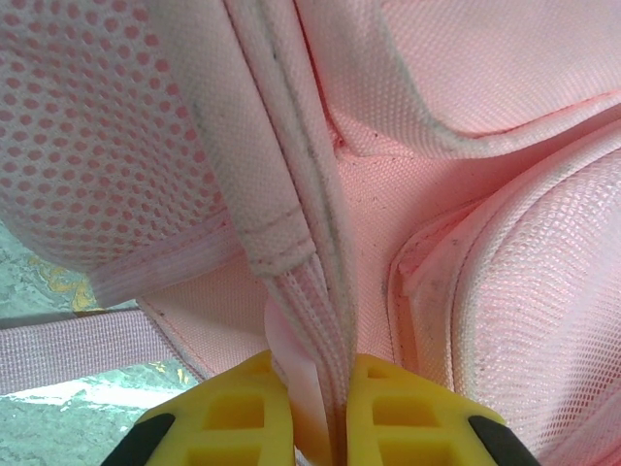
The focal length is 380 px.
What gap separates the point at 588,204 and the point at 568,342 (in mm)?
44

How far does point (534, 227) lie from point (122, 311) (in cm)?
16.2

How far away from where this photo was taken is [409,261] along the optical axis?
0.109m

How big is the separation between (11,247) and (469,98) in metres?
0.165

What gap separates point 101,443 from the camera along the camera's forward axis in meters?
0.169

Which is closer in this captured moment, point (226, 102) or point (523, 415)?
point (226, 102)

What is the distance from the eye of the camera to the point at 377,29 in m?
0.069

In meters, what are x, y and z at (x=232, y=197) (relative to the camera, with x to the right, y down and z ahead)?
(-0.015, -0.006, 0.067)

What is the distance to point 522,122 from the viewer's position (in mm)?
89

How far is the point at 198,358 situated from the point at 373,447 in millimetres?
79

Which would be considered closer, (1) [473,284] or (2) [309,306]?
(2) [309,306]

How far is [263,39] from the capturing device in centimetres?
6.3

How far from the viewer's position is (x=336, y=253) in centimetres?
7.4

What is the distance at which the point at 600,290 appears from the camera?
117mm

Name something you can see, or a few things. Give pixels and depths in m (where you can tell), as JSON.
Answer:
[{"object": "bag", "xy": [485, 97], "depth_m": 0.083}, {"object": "band", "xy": [78, 345]}]

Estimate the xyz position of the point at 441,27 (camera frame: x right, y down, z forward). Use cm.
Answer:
(2.5, -4.0, 7.4)

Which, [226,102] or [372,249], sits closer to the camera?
[226,102]

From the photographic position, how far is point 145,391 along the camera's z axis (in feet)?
0.575
